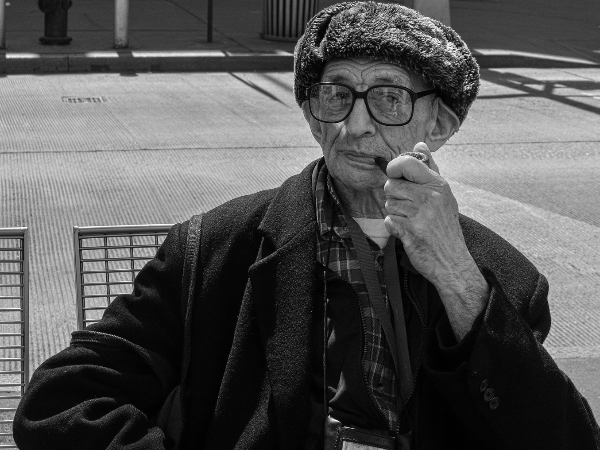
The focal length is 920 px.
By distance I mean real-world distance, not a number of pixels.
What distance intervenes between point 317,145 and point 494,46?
21.6 feet

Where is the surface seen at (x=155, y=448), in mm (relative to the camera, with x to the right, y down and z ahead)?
(-342, 528, 2176)

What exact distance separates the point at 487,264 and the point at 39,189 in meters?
5.03

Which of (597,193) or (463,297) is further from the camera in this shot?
(597,193)

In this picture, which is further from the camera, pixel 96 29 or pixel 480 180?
pixel 96 29

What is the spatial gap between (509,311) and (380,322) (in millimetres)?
329

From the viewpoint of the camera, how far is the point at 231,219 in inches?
94.1

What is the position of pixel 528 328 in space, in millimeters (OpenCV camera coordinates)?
(529, 240, 2109)

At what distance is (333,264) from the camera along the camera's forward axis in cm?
233

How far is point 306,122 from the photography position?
9.26 metres

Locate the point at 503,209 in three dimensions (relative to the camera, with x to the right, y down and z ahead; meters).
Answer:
(1.49, -0.12, 6.70)

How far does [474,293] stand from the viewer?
2065mm

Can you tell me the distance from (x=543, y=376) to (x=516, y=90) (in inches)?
392

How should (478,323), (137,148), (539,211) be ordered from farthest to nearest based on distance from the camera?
(137,148) → (539,211) → (478,323)

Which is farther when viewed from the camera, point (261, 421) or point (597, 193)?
point (597, 193)

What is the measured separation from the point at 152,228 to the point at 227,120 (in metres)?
6.37

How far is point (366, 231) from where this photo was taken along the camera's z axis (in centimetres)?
240

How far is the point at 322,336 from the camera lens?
2.25 m

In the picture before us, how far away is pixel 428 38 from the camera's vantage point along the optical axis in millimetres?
2273

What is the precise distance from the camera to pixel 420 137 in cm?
239

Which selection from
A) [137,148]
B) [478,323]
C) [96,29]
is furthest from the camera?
[96,29]

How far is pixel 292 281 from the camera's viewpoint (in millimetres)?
2267

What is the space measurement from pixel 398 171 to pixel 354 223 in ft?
1.18
